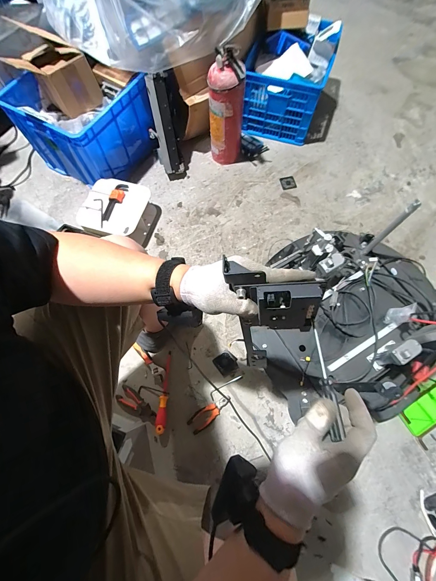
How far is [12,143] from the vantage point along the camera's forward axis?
123.5 centimetres

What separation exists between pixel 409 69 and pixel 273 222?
1289 millimetres

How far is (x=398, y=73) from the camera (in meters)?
1.40

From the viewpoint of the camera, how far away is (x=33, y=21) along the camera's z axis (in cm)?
101.2

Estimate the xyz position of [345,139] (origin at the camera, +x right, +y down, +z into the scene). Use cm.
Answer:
(61.6, -72.8, 123.7)

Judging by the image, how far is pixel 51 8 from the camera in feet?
3.06

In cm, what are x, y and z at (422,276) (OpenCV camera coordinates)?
(66.1, -4.5, 82.7)

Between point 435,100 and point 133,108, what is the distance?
1.51 metres

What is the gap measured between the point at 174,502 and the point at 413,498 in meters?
0.75

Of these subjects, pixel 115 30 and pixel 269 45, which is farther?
pixel 269 45

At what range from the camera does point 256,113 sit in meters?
1.18

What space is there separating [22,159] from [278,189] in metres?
1.23

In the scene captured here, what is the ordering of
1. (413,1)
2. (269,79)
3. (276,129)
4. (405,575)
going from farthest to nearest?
(413,1) → (276,129) → (269,79) → (405,575)

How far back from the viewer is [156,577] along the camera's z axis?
1.080ft

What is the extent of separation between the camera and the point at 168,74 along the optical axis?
0.95 m

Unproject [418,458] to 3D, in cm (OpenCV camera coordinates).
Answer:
(60.7, 50.7, 77.5)

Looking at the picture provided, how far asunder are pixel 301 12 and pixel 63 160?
45.08 inches

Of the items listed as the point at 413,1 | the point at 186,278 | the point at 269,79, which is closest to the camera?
the point at 186,278

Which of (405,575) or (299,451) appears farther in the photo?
(405,575)

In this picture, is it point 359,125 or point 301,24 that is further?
point 359,125

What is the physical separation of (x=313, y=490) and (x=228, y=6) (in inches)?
51.77

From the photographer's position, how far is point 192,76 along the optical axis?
0.98m

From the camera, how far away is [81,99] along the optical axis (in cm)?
100.2
